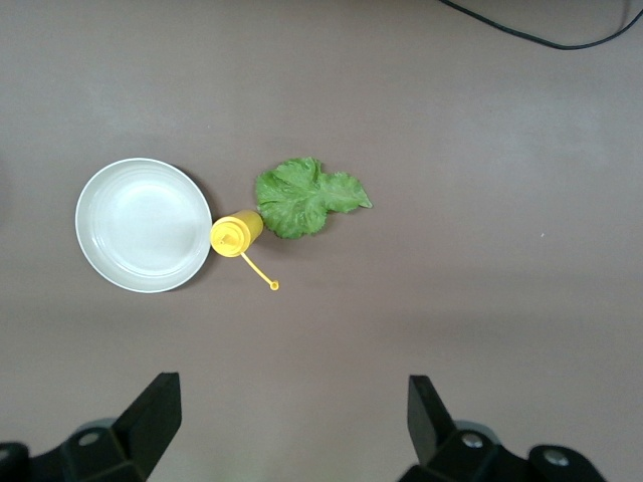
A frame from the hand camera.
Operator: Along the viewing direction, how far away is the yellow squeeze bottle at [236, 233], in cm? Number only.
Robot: 44.4
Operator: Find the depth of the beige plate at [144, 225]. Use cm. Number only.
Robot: 58.5
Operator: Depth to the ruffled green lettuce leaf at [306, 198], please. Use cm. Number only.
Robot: 57.5
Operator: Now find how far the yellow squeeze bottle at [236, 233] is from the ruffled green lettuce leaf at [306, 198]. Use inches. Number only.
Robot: 6.3
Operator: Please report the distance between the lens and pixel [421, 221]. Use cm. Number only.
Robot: 59.8
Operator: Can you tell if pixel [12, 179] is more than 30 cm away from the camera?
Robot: Yep
